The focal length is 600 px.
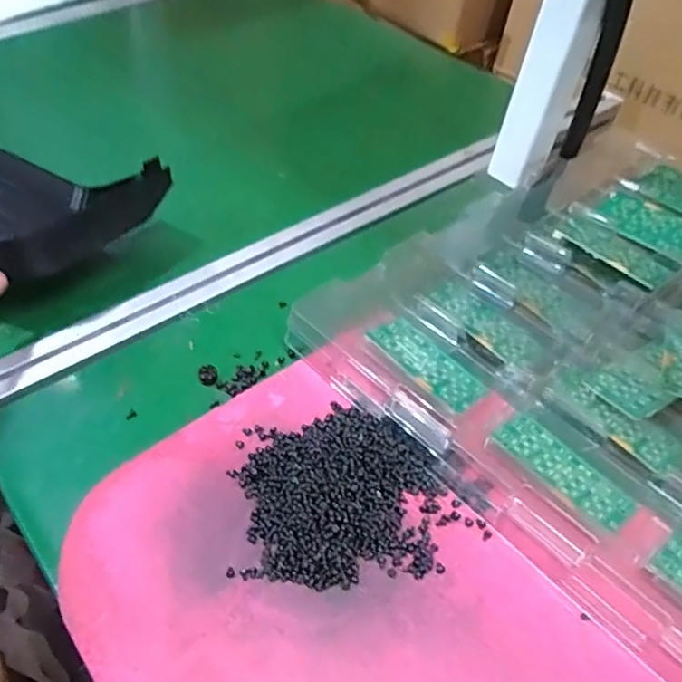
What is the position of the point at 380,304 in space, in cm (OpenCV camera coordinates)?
(2.9, -2.6, 50.8)

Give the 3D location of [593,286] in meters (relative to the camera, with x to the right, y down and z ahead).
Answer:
(0.203, -0.040, 0.541)

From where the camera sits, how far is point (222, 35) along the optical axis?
3.693 ft

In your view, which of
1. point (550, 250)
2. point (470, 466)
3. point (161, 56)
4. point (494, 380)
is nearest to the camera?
point (470, 466)

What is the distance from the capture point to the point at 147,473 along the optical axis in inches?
15.25

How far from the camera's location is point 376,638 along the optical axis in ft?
1.079

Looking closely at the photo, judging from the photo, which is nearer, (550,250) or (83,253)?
(83,253)

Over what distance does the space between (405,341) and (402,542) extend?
0.161 m

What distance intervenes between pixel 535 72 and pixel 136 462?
0.488 m

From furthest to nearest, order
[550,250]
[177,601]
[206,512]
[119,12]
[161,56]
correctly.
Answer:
[161,56], [119,12], [550,250], [206,512], [177,601]

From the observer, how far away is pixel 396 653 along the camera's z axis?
0.324 meters

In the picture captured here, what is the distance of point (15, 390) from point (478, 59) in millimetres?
1023

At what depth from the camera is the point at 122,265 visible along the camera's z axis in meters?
0.523

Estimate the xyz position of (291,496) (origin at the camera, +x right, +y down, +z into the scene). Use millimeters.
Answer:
(-33, 100, 372)

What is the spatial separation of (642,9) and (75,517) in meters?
0.974

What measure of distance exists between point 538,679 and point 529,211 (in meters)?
0.408

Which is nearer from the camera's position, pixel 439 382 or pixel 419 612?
pixel 419 612

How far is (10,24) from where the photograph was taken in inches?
33.66

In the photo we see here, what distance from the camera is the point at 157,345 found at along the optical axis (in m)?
0.472

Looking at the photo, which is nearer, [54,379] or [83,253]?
[54,379]

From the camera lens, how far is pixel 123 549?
0.348 m

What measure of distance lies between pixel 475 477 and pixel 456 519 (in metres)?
0.035

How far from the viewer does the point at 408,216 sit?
0.625 m
